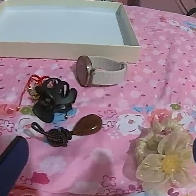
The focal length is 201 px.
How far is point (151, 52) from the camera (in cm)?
38.9
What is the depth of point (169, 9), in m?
1.107
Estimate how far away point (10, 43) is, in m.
0.308
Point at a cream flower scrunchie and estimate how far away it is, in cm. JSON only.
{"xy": [164, 153], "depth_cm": 18.6}
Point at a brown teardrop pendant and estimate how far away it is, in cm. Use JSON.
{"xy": [91, 124], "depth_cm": 23.1}
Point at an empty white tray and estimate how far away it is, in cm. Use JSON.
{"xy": [51, 51], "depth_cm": 32.7}
